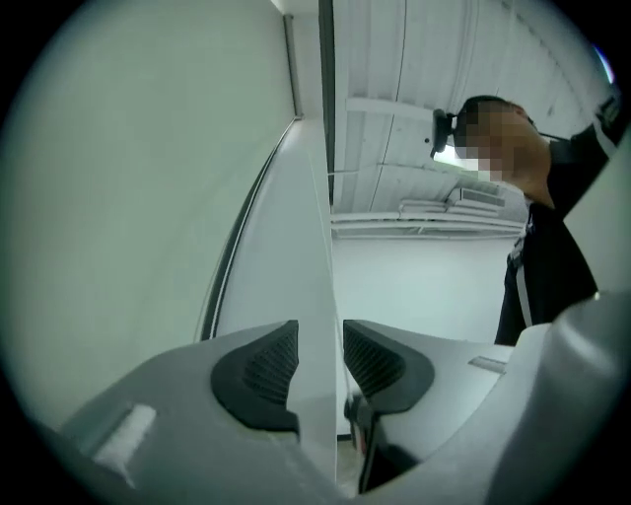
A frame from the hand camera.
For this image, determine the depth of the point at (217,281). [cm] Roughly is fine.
Approx. 26cm
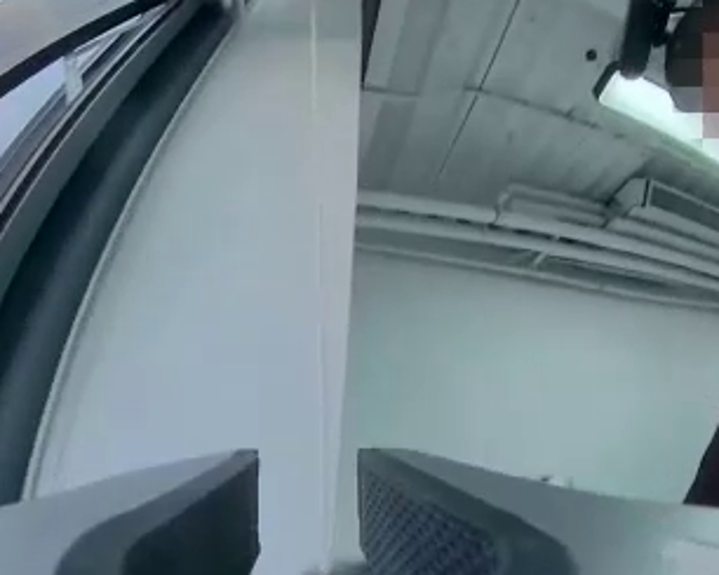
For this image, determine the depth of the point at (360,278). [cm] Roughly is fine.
Approx. 213cm
